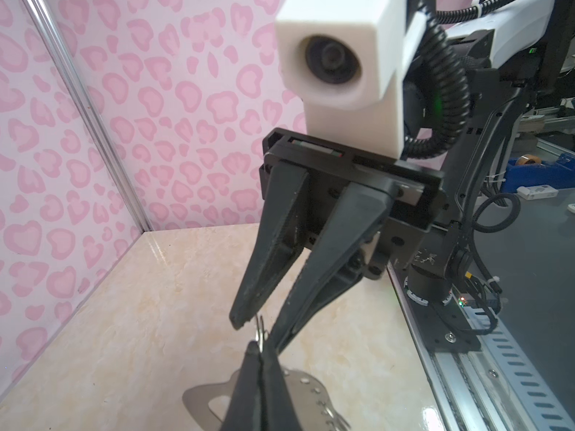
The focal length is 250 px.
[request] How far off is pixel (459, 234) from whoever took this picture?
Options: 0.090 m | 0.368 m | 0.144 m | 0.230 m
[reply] 0.368 m
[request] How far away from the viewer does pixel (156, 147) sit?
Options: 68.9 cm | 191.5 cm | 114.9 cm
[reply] 68.9 cm
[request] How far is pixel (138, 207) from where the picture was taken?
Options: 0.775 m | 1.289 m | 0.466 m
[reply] 0.775 m
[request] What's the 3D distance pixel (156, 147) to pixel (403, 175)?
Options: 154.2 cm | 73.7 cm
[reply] 73.7 cm
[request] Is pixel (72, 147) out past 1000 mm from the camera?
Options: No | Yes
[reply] No
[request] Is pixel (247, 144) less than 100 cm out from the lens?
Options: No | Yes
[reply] Yes
